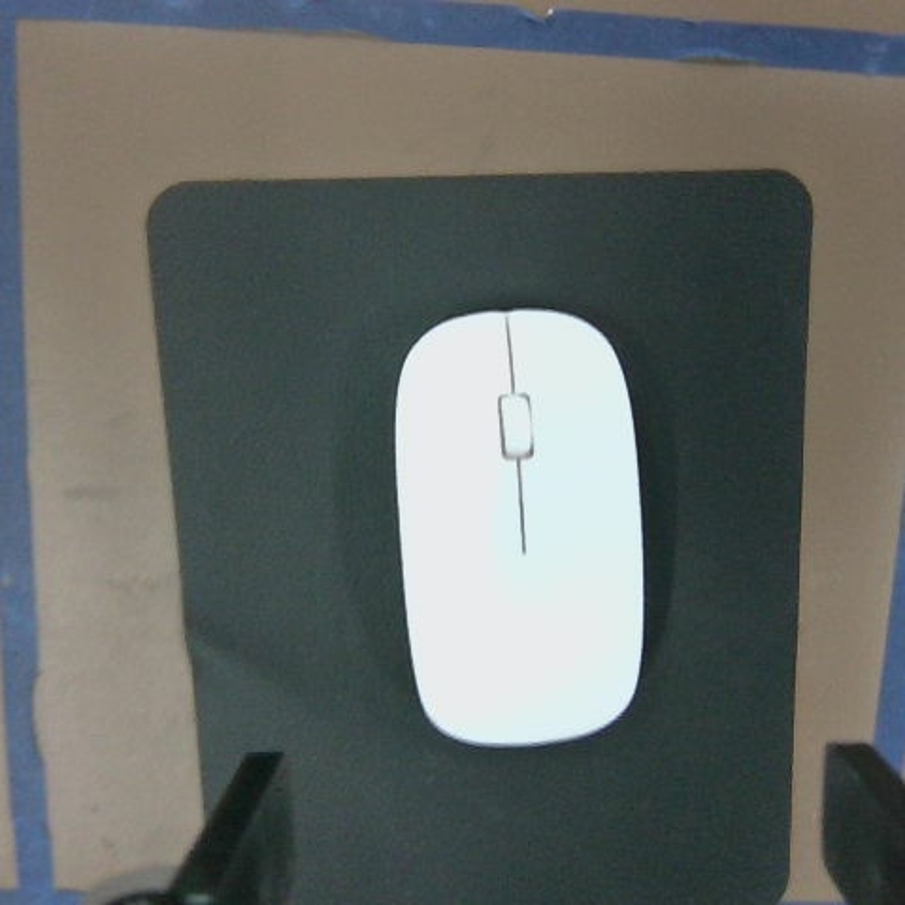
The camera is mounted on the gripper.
**Robot: what's my move to the mouse seen at <517, 494> in my own frame, on all axes, in centimeters?**
Left 0.5 cm / up 4.5 cm / forward 4.9 cm.

